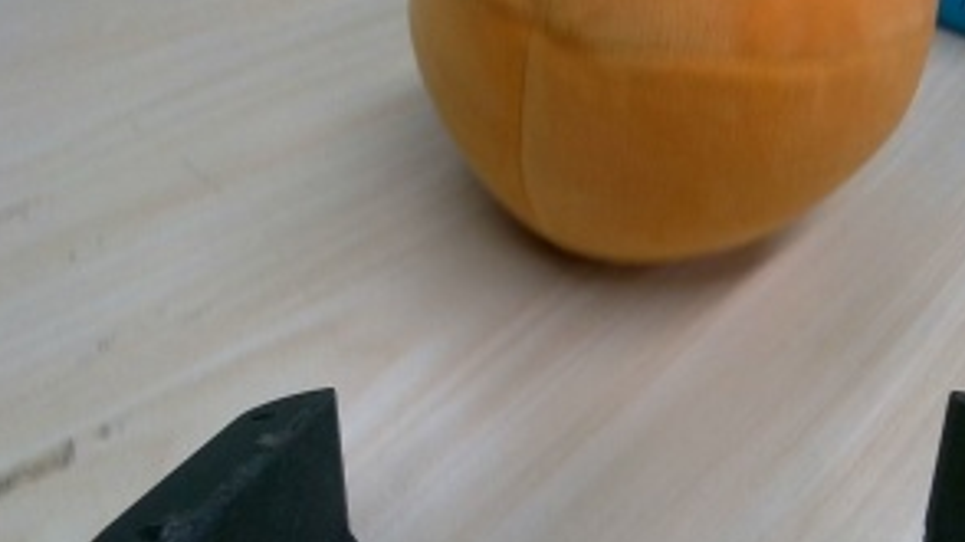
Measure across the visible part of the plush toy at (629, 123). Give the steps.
Actual size ≈ 10.1 cm
Edge pixels: (448, 123), (894, 123)
Size in the image = 894 - 448 = 446 px
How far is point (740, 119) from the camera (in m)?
0.138
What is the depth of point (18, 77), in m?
0.225
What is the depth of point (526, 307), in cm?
18.6
